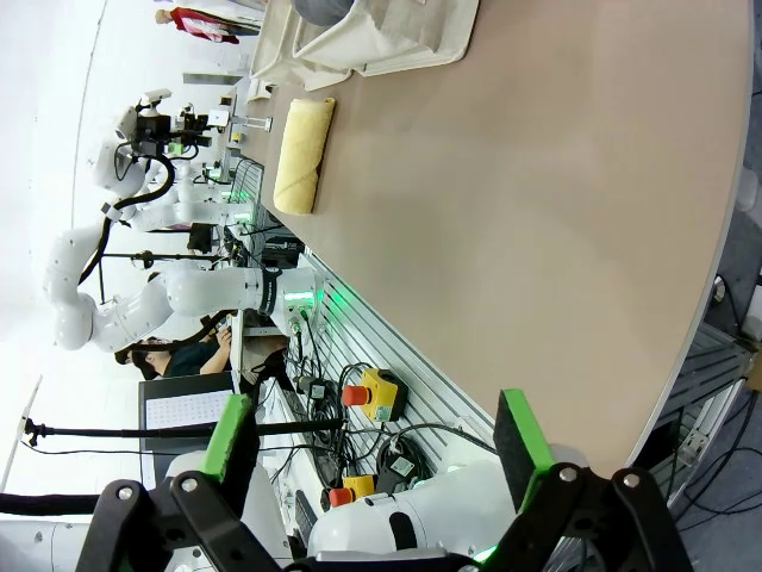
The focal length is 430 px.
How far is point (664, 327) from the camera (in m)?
0.227
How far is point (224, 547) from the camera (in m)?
0.072
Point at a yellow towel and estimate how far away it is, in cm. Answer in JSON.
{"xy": [307, 119], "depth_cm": 70.5}
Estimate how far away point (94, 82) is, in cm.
402.3
